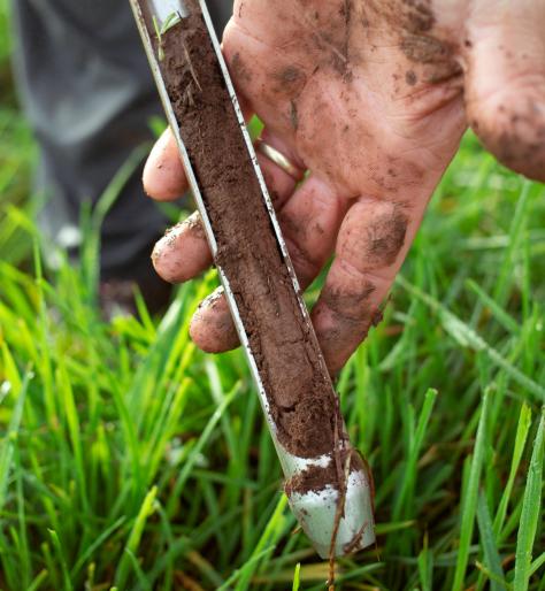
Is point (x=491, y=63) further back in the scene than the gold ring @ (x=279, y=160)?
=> No
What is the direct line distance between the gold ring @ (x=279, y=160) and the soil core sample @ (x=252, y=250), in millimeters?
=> Around 44 mm
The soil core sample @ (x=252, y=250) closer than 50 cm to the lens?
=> Yes
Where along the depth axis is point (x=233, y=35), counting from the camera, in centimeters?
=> Around 36.5 cm
